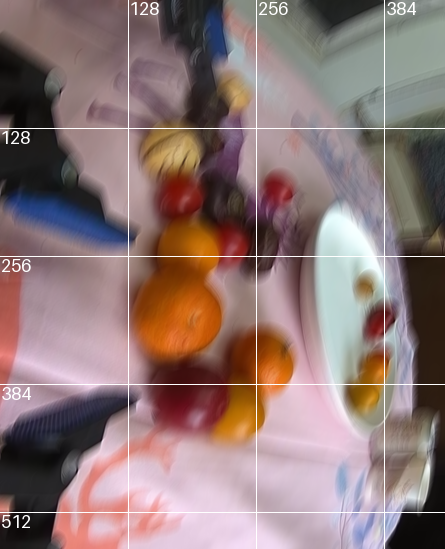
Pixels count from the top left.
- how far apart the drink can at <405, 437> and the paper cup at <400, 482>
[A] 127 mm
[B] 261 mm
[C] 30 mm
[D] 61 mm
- [D] 61 mm
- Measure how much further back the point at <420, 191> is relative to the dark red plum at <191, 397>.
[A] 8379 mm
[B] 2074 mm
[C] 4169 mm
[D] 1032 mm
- [D] 1032 mm
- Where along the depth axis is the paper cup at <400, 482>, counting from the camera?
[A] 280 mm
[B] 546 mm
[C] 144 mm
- [A] 280 mm
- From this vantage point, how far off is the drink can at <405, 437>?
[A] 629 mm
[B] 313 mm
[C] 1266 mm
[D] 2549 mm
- [B] 313 mm
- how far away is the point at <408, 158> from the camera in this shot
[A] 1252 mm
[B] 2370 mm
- [A] 1252 mm
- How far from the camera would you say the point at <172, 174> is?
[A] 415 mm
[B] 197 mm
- [B] 197 mm
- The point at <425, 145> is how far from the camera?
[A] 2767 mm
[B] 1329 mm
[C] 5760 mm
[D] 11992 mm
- [B] 1329 mm
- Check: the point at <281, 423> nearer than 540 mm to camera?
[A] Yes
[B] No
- [A] Yes
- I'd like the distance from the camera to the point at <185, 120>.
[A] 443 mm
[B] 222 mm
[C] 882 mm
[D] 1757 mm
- [B] 222 mm
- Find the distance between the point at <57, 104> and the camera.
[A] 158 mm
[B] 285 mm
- [A] 158 mm
